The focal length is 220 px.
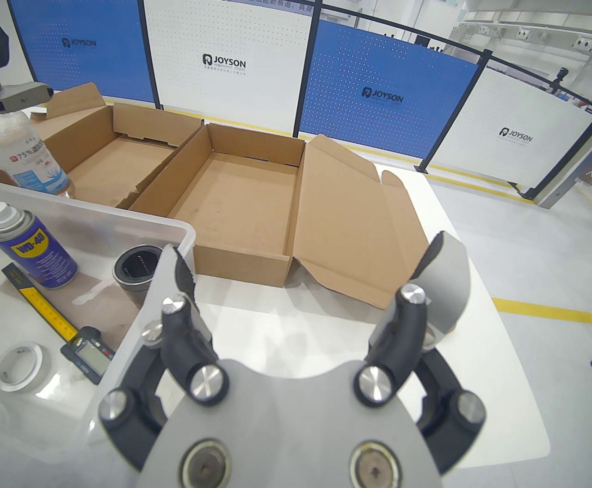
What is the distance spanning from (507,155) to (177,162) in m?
3.13

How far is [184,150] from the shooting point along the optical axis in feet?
1.26

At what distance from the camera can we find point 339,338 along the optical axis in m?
0.27

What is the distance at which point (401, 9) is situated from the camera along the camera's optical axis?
2.01 metres

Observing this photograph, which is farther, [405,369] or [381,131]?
[381,131]

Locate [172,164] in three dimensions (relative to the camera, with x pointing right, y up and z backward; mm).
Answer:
(-201, 115, -355)

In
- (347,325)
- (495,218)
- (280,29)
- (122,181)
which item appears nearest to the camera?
(347,325)

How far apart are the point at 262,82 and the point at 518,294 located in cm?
266.8

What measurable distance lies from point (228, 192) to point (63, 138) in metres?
0.32

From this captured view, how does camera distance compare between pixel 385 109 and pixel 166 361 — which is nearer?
pixel 166 361

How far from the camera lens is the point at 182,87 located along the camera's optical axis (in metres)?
2.15

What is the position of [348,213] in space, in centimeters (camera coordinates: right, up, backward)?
(8.8, 3.6, -36.9)

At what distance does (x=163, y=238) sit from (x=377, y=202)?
0.38 meters

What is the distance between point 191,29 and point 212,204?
92.16 inches

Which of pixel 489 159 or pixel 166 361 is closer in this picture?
pixel 166 361

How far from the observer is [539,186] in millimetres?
2310

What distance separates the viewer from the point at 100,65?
2.01 m

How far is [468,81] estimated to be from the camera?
180.8 centimetres

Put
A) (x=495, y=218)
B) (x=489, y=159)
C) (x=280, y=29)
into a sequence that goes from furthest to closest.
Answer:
1. (x=489, y=159)
2. (x=495, y=218)
3. (x=280, y=29)

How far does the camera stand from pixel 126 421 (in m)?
0.06

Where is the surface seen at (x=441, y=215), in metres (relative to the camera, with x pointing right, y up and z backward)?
(0.328, 0.045, -0.489)

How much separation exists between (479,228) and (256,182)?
7.094 ft

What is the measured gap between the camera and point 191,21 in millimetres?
1738
